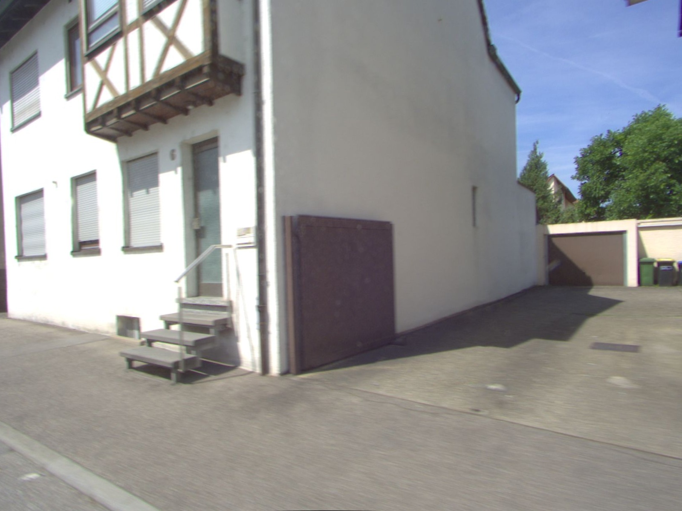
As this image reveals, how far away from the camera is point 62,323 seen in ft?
27.2

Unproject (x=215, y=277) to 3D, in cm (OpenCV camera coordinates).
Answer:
(-178, 30, 588)

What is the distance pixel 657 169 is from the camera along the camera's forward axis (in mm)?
29760

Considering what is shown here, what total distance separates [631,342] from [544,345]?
1491 millimetres

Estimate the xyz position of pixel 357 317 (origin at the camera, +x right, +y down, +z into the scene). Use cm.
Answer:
(22, 84, 589)

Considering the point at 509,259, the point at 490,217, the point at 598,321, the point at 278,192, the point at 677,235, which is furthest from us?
the point at 677,235

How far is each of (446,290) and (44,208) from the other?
354 inches

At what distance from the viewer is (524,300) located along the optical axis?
1303 cm

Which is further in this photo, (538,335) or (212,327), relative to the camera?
(538,335)

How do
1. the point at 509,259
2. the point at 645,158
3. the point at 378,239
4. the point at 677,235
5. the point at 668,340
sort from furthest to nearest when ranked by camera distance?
the point at 645,158 > the point at 677,235 > the point at 509,259 > the point at 668,340 > the point at 378,239

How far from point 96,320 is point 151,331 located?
1.84m

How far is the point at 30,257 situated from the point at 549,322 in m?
11.7

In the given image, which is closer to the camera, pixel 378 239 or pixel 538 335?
pixel 378 239

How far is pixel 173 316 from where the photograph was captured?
18.4 feet

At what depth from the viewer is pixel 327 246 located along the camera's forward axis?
547 centimetres

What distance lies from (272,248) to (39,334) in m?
5.50

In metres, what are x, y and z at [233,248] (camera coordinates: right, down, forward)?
(-1.35, -0.08, 5.21)

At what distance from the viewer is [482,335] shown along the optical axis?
7.52 metres

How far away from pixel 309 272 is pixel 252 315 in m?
0.86

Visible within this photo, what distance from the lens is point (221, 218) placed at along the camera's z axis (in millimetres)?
5700

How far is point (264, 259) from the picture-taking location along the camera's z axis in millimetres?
4902

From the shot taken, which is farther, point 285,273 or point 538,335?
point 538,335

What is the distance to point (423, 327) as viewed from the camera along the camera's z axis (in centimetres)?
810
